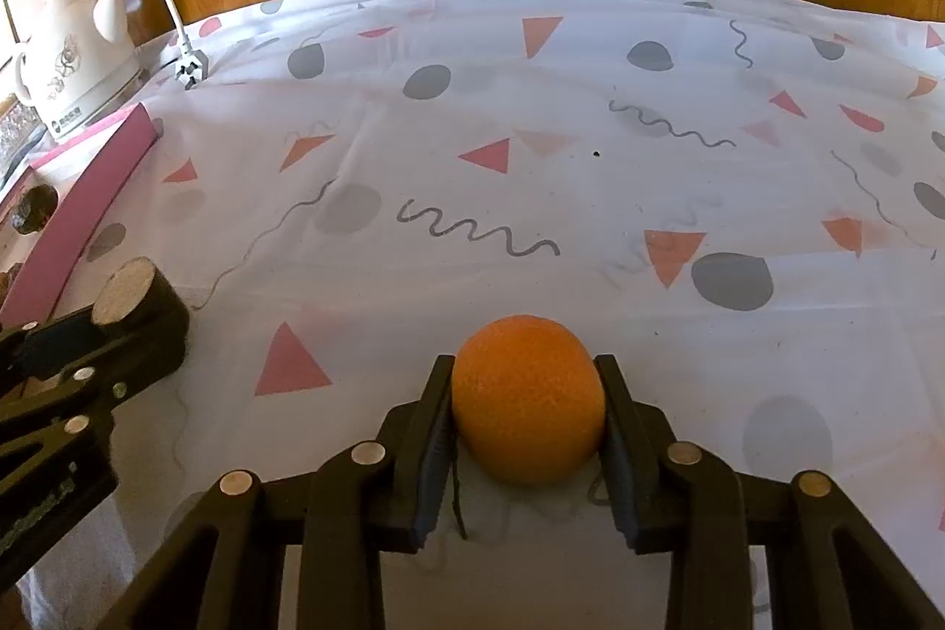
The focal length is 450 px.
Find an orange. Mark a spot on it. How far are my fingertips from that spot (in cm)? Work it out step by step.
Where the fingertips would meet: at (527, 372), depth ≈ 12.9 cm
Orange: at (527, 389), depth ≈ 8.8 cm
Forward = object depth - fingertip depth = 8.8 - 12.9 = -4.1 cm
Right of the fingertips ≈ 0.0 cm
Down from the fingertips ≈ -0.8 cm
Straight-line distance = √(forward² + right² + down²) = √((-4.1)² + 0.0² + (-0.8)²) = 4.2 cm
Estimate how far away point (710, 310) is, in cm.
13.4
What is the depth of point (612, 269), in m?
0.149
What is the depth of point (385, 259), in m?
0.156
